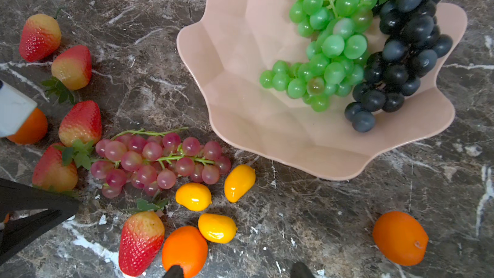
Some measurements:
If you flipped this picture across its vertical axis, on which side of the tangerine at [400, 235] would the strawberry at [143, 230] be: right or left?
=> right
Suppose someone nudged the strawberry at [143, 230] closer to the gripper. In the camera's view, would it shift left or right?
=> right
